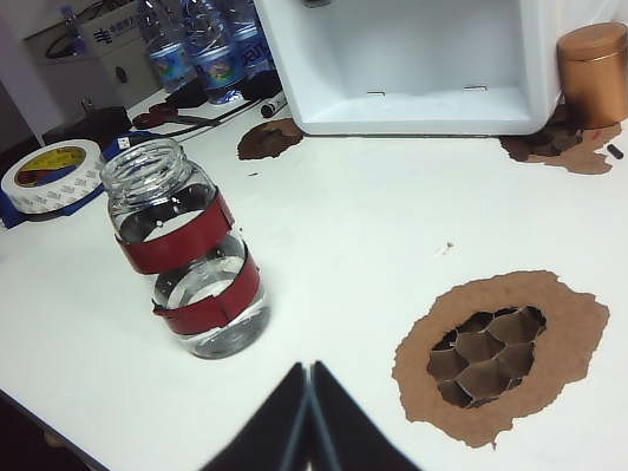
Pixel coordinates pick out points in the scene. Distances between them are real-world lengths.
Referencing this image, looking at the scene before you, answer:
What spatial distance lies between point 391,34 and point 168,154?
0.895 feet

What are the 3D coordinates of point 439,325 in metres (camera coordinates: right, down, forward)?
(0.068, 0.049, 0.295)

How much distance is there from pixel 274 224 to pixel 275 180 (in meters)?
0.081

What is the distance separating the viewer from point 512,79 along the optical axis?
0.451m

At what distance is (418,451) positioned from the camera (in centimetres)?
23.9

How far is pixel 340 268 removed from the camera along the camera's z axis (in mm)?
364

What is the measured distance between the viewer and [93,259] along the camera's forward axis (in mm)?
493

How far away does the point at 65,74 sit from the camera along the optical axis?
2054 mm

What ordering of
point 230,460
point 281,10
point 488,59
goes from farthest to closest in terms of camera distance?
point 281,10 > point 488,59 > point 230,460

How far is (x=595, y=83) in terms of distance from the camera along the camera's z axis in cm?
39.4

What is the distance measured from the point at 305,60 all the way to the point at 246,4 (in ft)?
0.925

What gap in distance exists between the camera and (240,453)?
6.8 cm

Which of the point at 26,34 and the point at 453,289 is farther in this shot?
the point at 26,34

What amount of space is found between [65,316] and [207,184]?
210 millimetres

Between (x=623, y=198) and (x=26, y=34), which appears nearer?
(x=623, y=198)

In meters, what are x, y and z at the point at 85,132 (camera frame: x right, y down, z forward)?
(-0.285, -0.128, 0.667)

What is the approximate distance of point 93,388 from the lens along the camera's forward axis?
0.345 metres

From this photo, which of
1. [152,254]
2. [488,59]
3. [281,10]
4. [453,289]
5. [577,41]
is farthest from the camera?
[281,10]

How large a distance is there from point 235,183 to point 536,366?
348 mm

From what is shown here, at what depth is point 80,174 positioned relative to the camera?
589 millimetres

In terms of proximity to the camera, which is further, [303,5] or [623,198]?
[303,5]

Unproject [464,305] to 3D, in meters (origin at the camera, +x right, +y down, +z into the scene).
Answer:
(0.083, 0.039, 0.301)

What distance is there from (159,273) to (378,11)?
309 mm
